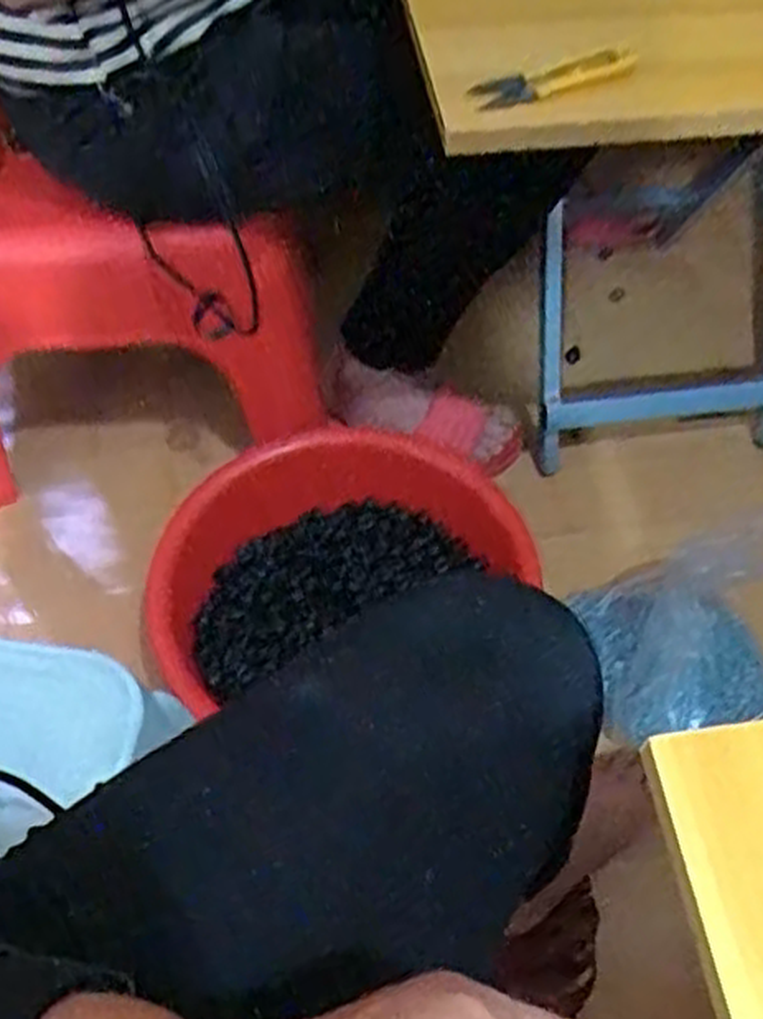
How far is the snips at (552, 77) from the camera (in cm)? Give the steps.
Edge pixels: (470, 99), (635, 57)
Actual span ≈ 10.6 cm
Apparent span = sqrt((635 - 470)^2 + (99 - 57)^2) = 170 px
Focal length ≈ 940 px
Depth = focal length * actual span / apparent span = 940 * 10.6 / 170 = 58.6 cm
